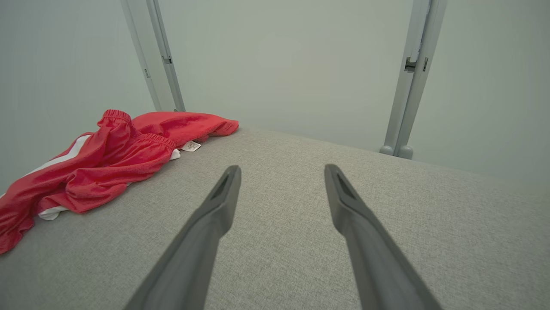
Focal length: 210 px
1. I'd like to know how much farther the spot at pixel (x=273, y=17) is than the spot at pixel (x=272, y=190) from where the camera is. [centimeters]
35.5 centimetres
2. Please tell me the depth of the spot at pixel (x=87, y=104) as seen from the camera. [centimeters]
73.6 centimetres
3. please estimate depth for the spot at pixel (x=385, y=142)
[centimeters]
65.6 centimetres
